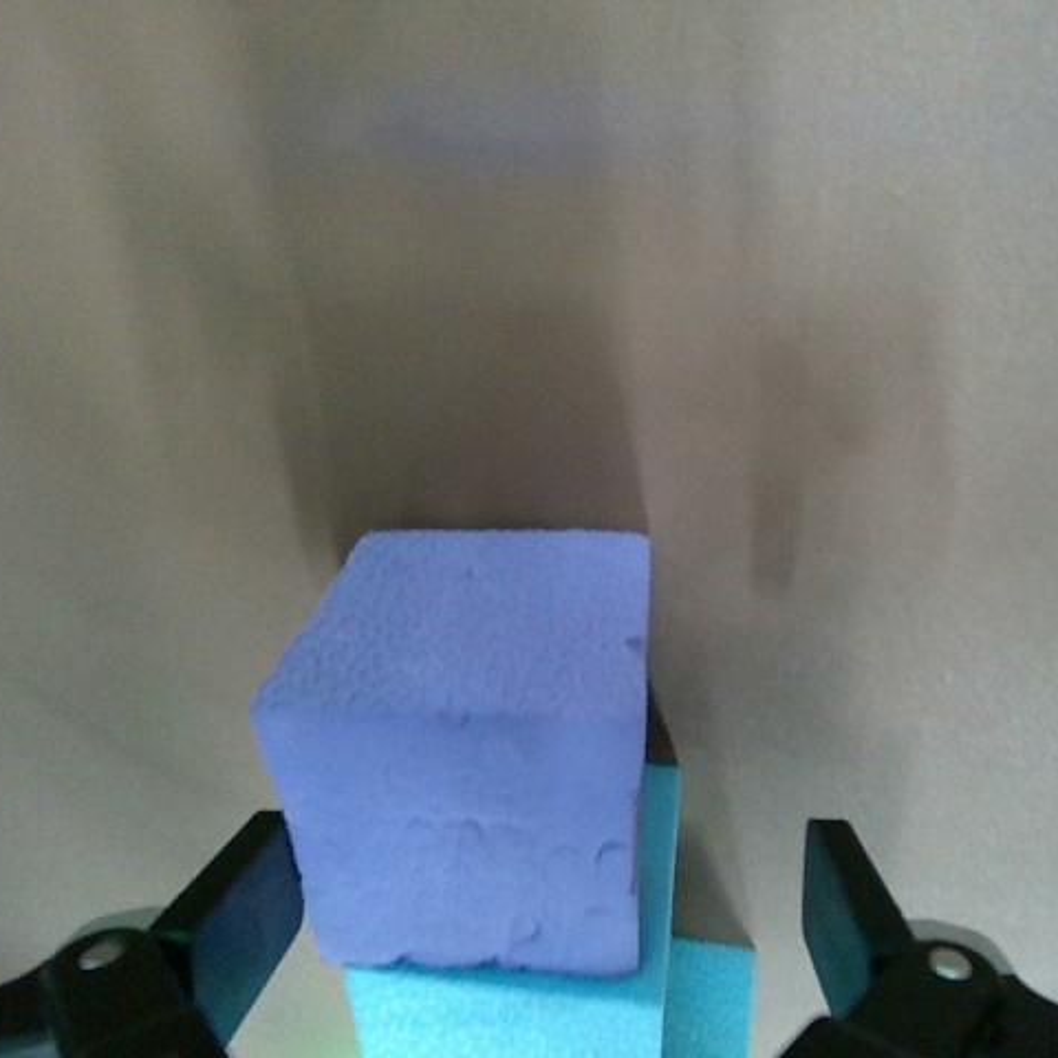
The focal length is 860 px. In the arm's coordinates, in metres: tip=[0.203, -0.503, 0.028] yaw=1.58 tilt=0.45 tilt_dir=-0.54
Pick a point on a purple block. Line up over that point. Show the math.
Purple block: pixel (452, 715)
Going straight down, the gripper lands at: (555, 861)
Offset right in the image: about -0.007 m
Offset up in the image: about 0.052 m
Image right, in the arm's axes = (cos(yaw), sin(yaw)) = (cos(1.58), sin(1.58)) = (-0.009, 1.000)
Image up, in the arm's axes = (-sin(yaw), cos(yaw)) = (-1.000, -0.009)
Move = offset right * image right + offset up * image up = -0.007 * (-0.009, 1.000) + 0.052 * (-1.000, -0.009) = (-0.052, -0.007) m
Goal = tip + move = (0.203, -0.503) + (-0.052, -0.007) = (0.151, -0.510) m
Length of the move = sqrt((-0.052)^2 + (-0.007)^2) = 0.052 m
Already lined up (within 0.02 m)? 0.052 >= 0.02, so no
